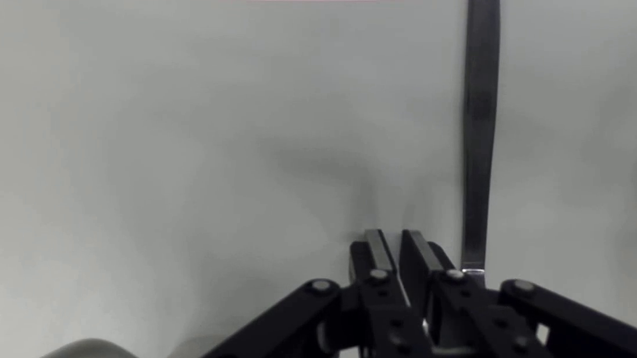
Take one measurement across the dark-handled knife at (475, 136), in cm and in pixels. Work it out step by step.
True size ≈ 1.2 cm
Endpoints: (462, 136), (494, 137)
Size in pixels = √((494 - 462)² + (137 - 136)²) = 32 px
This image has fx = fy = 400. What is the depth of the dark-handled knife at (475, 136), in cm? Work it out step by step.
Depth = focal length × true size / size in pixels = 400 × 1.2 / 32 = 15.0 cm
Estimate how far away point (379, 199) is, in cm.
16.5
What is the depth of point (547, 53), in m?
0.148
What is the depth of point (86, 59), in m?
0.159
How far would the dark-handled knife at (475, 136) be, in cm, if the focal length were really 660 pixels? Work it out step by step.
Depth = focal length × true size / size in pixels = 660 × 1.2 / 32 = 24.8 cm
